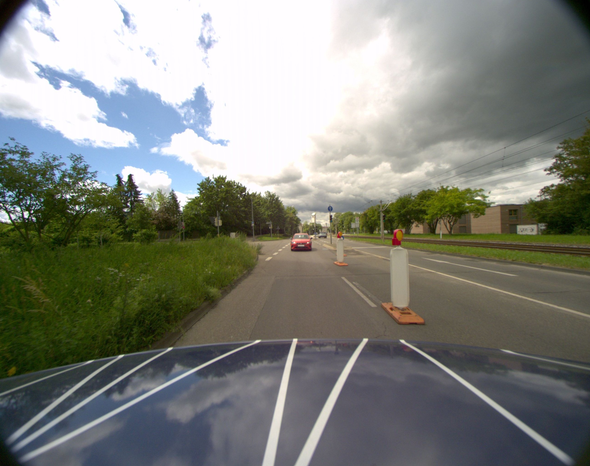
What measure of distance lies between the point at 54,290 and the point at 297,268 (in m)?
7.24

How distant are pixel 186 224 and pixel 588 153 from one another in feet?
175

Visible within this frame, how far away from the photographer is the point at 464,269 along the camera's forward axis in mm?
8107

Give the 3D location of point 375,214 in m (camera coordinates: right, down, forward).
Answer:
(23.46, -5.34, 60.17)

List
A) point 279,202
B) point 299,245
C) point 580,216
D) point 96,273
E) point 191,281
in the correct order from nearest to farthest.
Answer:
point 96,273, point 191,281, point 299,245, point 580,216, point 279,202

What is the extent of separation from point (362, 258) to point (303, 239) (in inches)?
265

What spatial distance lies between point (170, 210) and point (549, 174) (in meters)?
57.1

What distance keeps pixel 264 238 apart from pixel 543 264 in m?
39.8

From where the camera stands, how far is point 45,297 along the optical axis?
2438 mm

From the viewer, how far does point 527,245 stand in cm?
1670

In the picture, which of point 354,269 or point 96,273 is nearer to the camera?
point 96,273

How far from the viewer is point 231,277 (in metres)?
6.51

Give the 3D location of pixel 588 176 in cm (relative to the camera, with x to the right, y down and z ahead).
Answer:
(3038, -584, 2146)

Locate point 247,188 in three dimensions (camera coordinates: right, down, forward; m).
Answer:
(-11.48, -10.89, 50.66)

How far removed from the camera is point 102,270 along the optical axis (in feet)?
12.1

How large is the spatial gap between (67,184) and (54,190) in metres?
0.48

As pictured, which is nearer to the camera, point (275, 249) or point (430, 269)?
point (430, 269)

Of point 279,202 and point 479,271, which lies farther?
point 279,202

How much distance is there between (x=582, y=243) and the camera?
14.6 meters

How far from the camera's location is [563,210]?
2435cm

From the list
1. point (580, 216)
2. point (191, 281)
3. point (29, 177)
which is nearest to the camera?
point (191, 281)

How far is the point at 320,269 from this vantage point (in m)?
8.77

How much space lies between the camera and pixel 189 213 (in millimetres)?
39791
